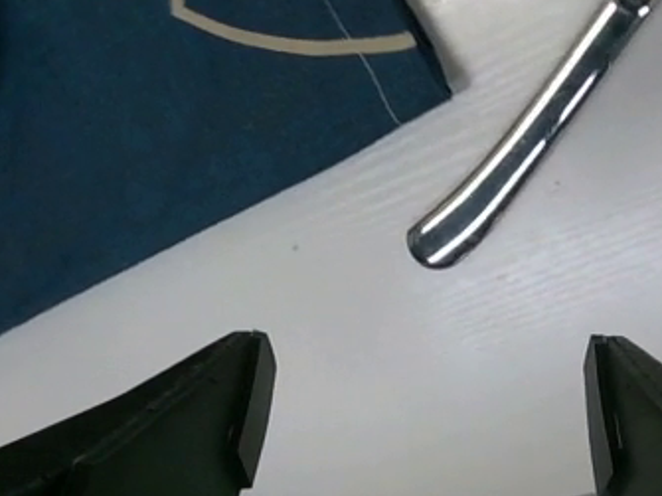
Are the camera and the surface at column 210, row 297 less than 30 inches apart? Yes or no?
Yes.
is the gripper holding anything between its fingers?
no, it's empty
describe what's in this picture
a shiny metal handle-like object and a dark blue item with a tan stripe lie on a white surface, with black gripper fingers at the bottom of the view.
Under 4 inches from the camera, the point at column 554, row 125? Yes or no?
No.
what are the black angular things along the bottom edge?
they look like the fingers of the gripper.
